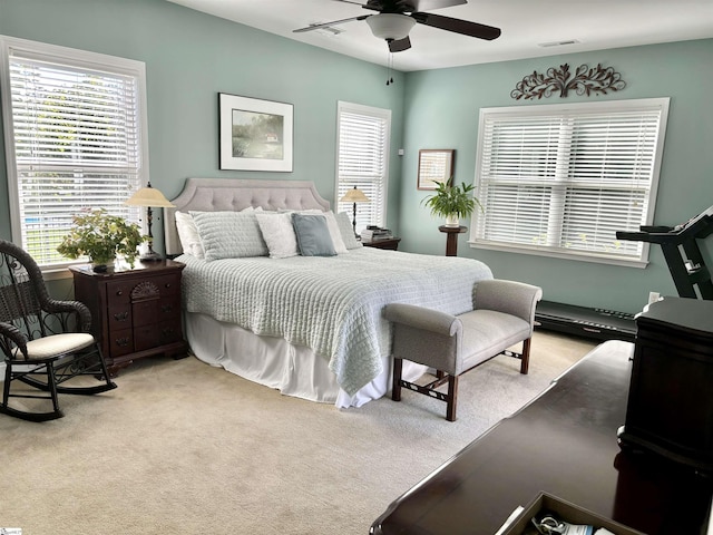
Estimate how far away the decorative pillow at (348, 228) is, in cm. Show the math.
Edge pixels: (339, 212), (355, 248)
Actual size: about 39.5 cm
Apparent size = sqrt((355 - 339)^2 + (248 - 212)^2) = 39 px
Focal length: about 530 px
Distance from the camera = focal length * actual size / apparent size = 530 * 39.5 / 39 = 536.8 cm
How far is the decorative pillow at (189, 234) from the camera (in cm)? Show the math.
Edge pixels: (182, 211), (196, 258)
Actual size: about 41.2 cm
Apparent size = sqrt((196 - 182)^2 + (258 - 211)^2) = 49 px
Distance from the camera = focal length * actual size / apparent size = 530 * 41.2 / 49 = 445.6 cm
